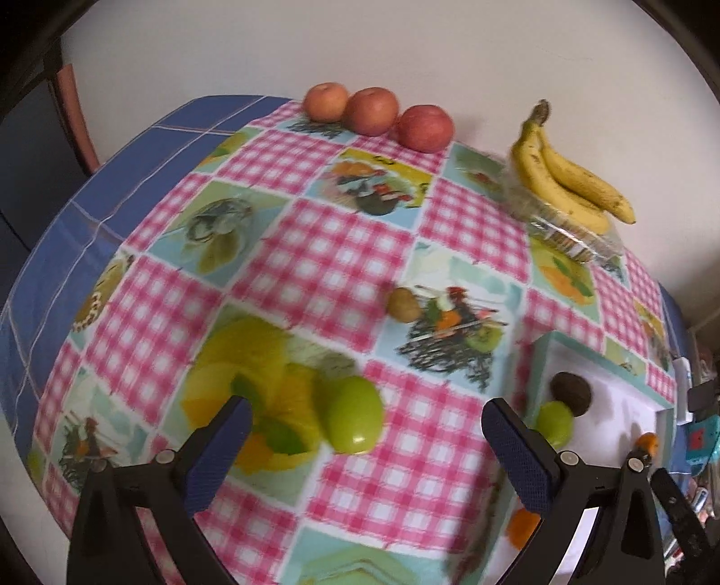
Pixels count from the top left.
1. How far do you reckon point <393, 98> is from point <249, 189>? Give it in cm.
The estimated distance from point <249, 189> to point <393, 98> is 22.2 cm.
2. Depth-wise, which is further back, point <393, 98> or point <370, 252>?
Comparing how far point <393, 98> and point <370, 252> are from the camera, the farther is point <393, 98>.
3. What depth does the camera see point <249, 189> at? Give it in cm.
Measured from the camera, point <249, 189> is 24.5 cm away.
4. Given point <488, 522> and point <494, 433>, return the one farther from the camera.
Of point <488, 522> and point <494, 433>, the more remote from the camera is point <488, 522>.
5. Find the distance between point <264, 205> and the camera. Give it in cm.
Point <264, 205> lies at roughly 23.7 cm from the camera.
